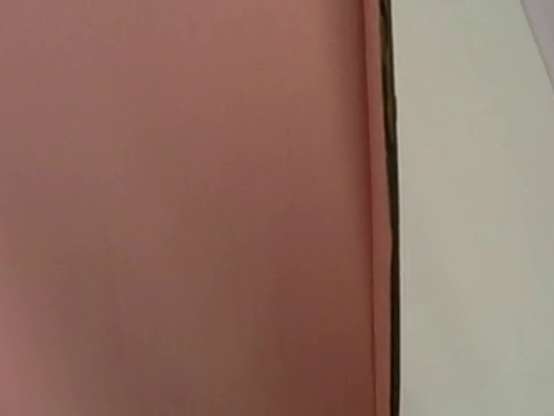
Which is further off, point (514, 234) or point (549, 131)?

point (549, 131)

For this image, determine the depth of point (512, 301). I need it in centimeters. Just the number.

35.4

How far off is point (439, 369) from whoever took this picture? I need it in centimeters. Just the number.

30.1

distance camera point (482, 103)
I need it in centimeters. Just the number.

38.1

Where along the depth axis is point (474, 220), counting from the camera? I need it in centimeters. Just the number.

34.8

